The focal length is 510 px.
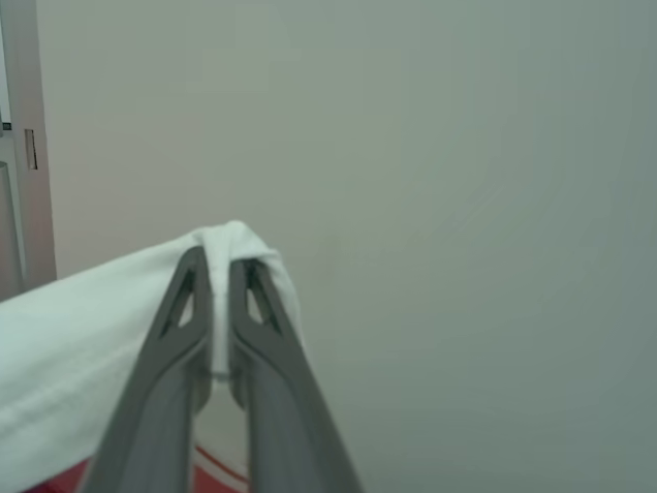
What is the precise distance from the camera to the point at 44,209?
406mm

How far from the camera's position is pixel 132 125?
0.394 metres

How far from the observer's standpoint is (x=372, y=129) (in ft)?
1.419

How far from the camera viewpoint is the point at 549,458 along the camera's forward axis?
0.596 m

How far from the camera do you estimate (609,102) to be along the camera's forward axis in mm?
460

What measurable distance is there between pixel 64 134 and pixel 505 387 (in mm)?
475

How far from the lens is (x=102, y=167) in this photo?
1.320 ft

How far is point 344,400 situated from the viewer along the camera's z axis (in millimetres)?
530

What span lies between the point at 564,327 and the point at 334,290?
21.7cm

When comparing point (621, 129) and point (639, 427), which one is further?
point (639, 427)

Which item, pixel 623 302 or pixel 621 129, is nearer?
pixel 621 129

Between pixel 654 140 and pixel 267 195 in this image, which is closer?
pixel 267 195

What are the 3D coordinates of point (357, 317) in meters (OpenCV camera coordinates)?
(0.025, 0.066, 0.497)

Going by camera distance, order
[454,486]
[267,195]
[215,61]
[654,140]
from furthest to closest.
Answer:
[454,486]
[654,140]
[267,195]
[215,61]

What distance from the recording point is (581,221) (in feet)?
1.630

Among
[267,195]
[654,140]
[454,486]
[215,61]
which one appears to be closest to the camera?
[215,61]

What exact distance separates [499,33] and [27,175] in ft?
1.307

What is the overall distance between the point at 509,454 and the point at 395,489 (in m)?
0.121

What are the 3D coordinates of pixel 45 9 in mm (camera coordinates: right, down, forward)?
(-215, -185, 349)

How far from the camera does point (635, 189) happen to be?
1.621 feet

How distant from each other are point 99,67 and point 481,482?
1.833 feet

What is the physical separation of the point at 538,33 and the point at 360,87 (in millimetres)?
139

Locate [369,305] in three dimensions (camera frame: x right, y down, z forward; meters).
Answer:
(0.035, 0.054, 0.494)
